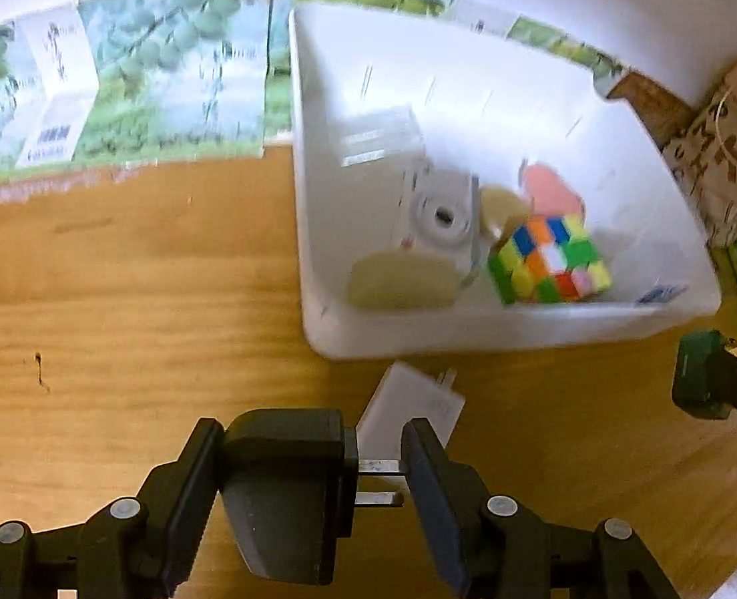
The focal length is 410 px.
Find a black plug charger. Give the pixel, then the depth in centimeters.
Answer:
(286, 505), 9.5 centimeters

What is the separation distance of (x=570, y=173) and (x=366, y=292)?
0.283 meters

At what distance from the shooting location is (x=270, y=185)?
0.897ft

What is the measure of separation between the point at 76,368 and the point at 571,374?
0.329 metres

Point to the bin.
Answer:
(510, 334)

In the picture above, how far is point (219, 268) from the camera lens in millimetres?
240

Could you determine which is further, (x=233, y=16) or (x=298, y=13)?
(x=233, y=16)

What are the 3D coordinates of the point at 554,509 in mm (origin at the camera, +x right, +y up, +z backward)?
(129, -135, -228)

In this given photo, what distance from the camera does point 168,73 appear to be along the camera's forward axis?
0.293 metres

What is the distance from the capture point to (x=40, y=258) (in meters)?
0.211

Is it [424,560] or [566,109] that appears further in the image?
[566,109]

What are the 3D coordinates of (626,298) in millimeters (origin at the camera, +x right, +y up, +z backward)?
(233, 4, -317)

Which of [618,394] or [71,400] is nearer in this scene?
[71,400]

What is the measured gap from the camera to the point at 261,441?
9.4 cm

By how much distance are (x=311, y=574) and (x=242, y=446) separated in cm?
5.3

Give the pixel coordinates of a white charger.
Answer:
(416, 408)

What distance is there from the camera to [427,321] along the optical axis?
6.45 inches

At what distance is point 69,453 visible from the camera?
17.2cm

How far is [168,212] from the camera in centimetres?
24.7

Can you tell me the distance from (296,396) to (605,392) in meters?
0.231
